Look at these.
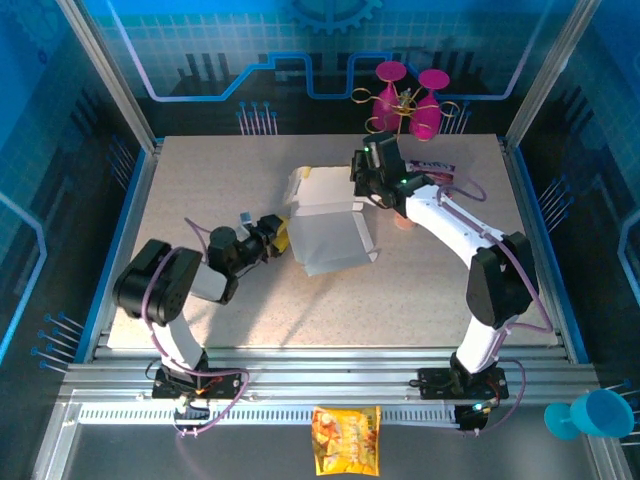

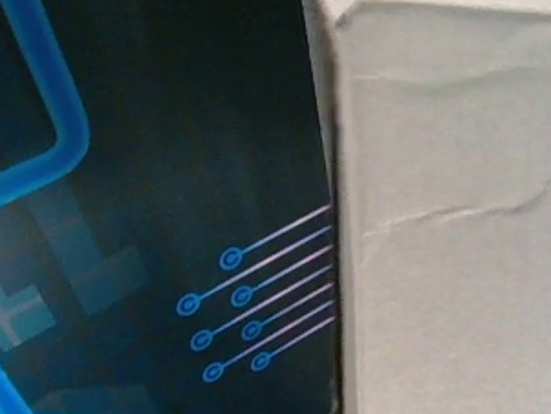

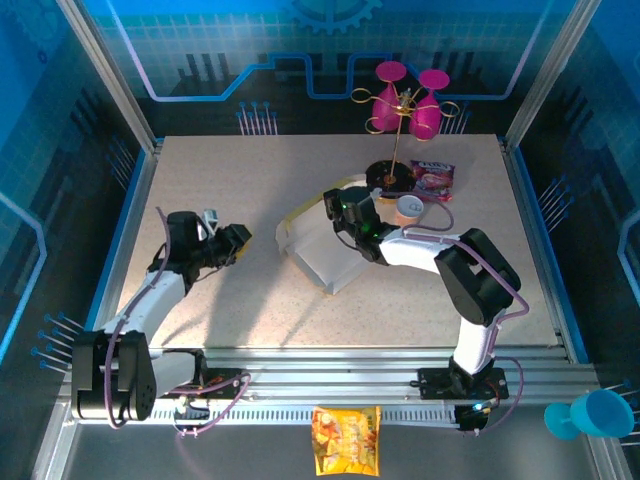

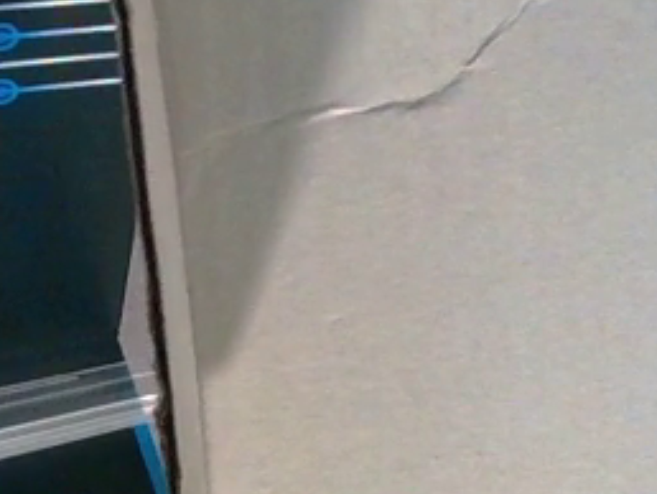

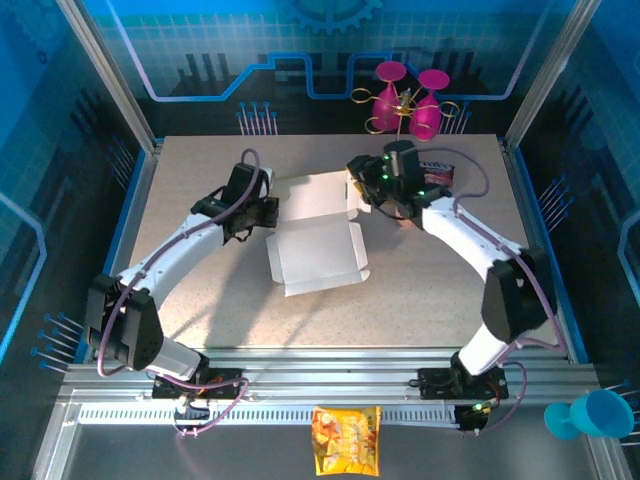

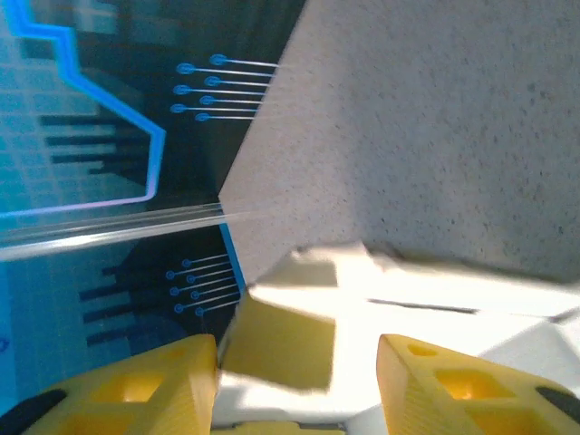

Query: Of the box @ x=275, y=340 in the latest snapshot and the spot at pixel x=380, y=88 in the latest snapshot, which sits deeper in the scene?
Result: The spot at pixel x=380, y=88 in the latest snapshot.
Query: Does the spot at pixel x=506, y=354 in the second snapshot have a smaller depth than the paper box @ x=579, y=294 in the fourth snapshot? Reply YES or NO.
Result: YES.
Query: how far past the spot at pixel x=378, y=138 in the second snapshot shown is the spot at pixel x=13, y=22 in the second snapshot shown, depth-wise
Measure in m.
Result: Approximately 0.249 meters.
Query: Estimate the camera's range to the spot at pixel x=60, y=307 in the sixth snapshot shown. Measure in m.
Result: Approximately 0.652 meters.
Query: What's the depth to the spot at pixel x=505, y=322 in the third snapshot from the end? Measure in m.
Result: Approximately 0.135 meters.
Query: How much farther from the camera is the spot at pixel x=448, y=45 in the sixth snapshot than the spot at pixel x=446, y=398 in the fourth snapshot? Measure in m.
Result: 0.137 meters.
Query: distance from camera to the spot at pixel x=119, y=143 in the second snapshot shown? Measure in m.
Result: Approximately 0.417 meters.
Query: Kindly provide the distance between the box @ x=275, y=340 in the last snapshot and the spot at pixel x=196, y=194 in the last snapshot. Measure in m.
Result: Approximately 0.699 meters.
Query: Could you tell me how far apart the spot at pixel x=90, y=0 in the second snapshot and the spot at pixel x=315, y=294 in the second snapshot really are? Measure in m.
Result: Approximately 0.279 meters.
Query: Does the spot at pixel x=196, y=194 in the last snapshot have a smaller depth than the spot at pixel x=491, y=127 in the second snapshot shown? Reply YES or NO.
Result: NO.
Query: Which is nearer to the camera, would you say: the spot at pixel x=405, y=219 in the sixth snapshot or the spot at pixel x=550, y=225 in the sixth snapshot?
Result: The spot at pixel x=550, y=225 in the sixth snapshot.
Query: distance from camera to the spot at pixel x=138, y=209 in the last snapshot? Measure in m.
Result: Approximately 0.735 meters.
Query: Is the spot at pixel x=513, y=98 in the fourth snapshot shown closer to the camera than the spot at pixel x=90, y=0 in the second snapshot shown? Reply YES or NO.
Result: YES.
